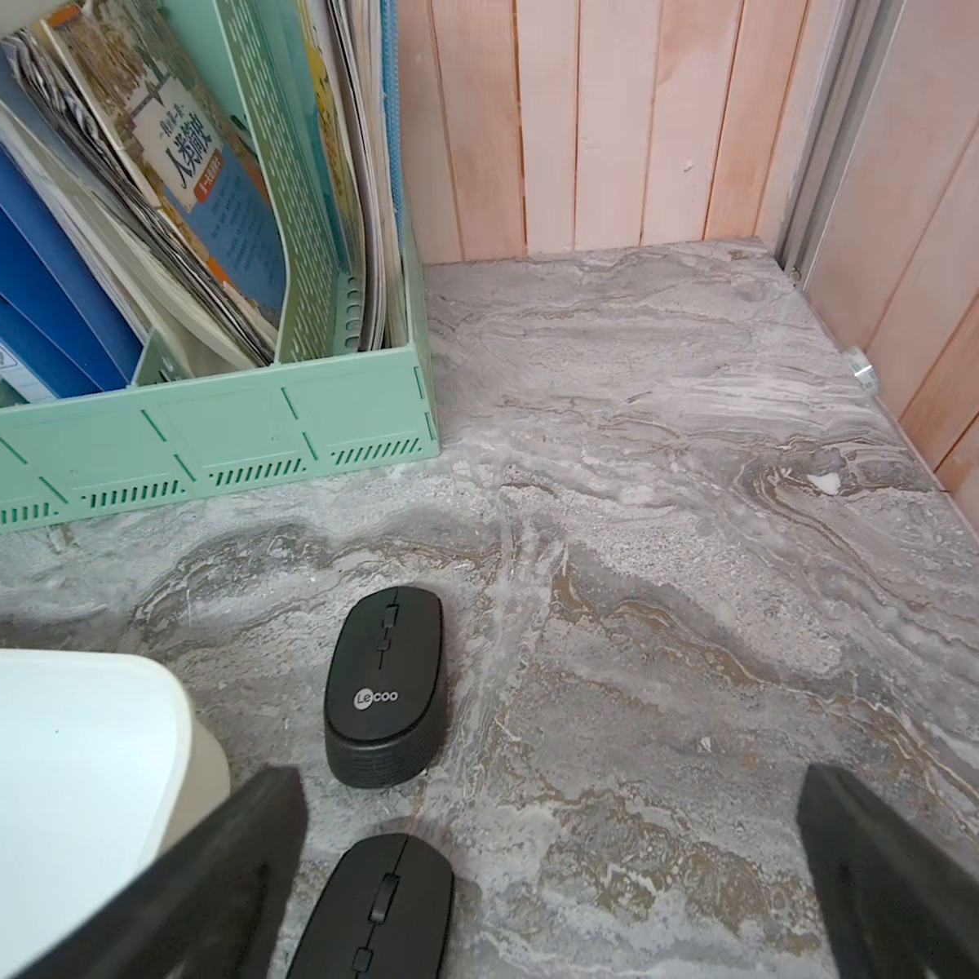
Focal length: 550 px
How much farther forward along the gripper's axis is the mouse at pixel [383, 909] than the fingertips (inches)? 2.5 inches forward.
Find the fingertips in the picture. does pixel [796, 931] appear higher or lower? Pixel [796, 931] is lower in the picture.
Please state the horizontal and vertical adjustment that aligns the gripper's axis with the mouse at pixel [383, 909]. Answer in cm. It's 7.1 centimetres left and 15.8 centimetres down in the gripper's frame.
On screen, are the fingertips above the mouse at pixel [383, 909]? Yes.
